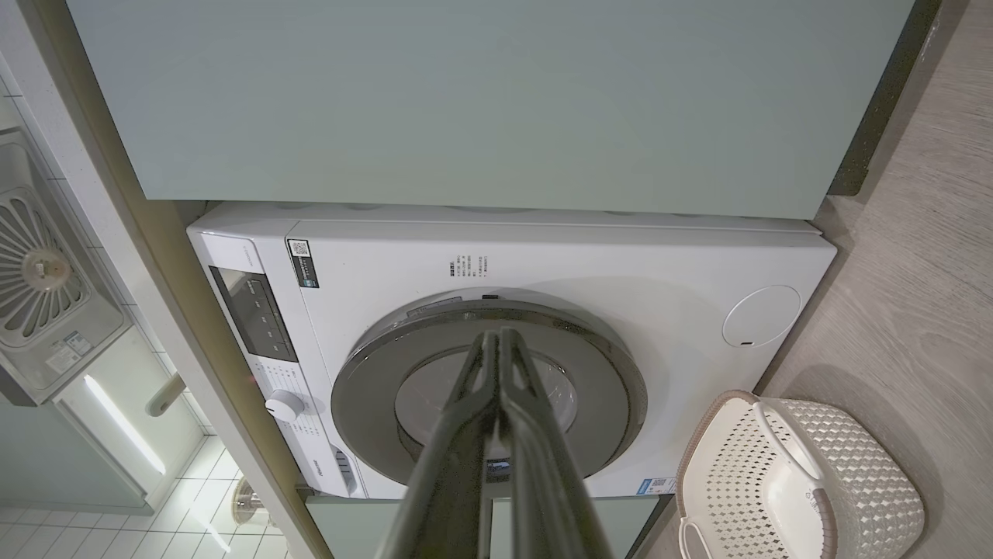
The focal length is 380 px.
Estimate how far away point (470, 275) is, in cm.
46.9
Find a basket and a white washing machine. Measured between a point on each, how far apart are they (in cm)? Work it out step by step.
Basket: at (794, 491), depth ≈ 56.3 cm
White washing machine: at (649, 300), depth ≈ 50.6 cm
Offset in the image plane ≈ 38.9 cm
Depth offset = 56.3 - 50.6 = 5.7 cm
Total distance = √(offset in the image plane² + depth offset²) = √(38.9² + 5.7²) = 39.3 cm
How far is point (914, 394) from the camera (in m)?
0.405
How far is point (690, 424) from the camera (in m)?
0.667
